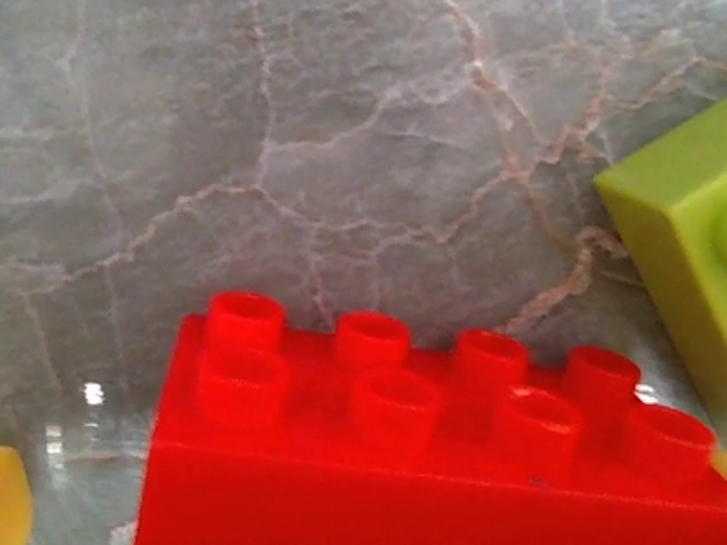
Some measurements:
Say how far the red brick at pixel x=433, y=498 is from the table at pixel x=138, y=56. Give it in cm.
Answer: About 6.0 centimetres.
Say how far the spot at pixel x=406, y=365 is from the spot at pixel x=419, y=105. Give it in cm.
Answer: About 3.3 centimetres.
Say how far the spot at pixel x=666, y=192 is from the spot at pixel x=249, y=208. Give it in cm.
Answer: About 5.0 centimetres.
Say how far the spot at pixel x=174, y=479 is from the spot at pixel x=684, y=231. Give it in cm.
Answer: About 6.0 centimetres.
